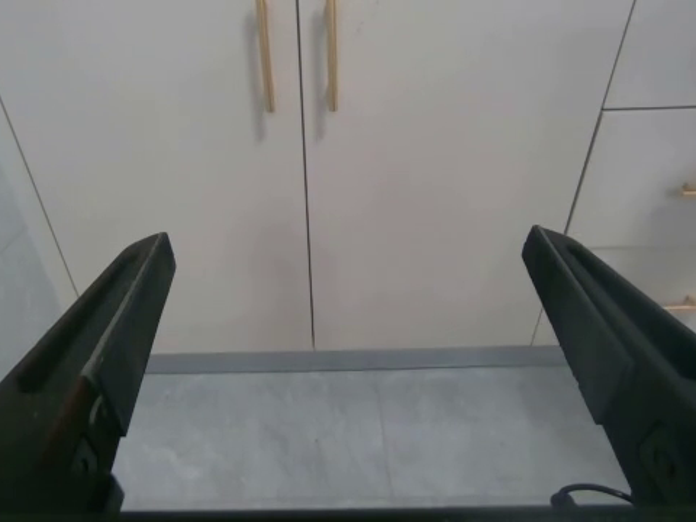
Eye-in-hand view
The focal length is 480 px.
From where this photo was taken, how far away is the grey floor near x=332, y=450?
Roughly 86.2 cm.
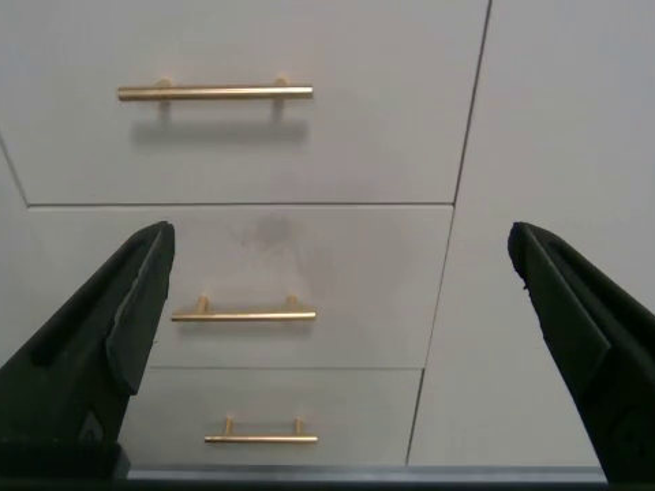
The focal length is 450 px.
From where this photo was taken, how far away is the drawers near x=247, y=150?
Roughly 39.1 cm.
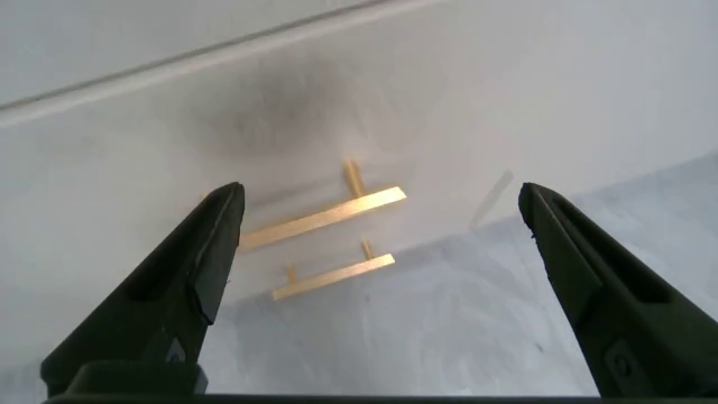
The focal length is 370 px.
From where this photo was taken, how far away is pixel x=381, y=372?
Roughly 64.0 cm.
